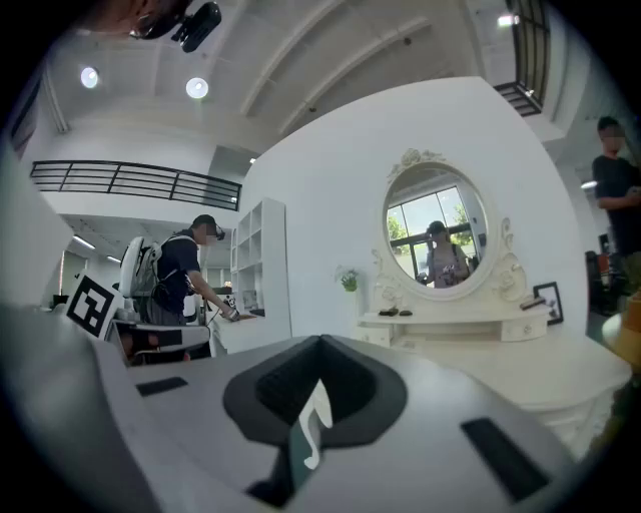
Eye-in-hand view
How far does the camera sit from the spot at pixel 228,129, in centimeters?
313.3cm
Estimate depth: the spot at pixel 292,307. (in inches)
51.3in
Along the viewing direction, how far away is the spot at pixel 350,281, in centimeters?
73.6cm
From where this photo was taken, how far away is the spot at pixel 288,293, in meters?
1.360m
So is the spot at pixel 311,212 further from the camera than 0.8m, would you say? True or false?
true
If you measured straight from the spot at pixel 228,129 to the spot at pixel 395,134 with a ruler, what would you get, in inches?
192.0in
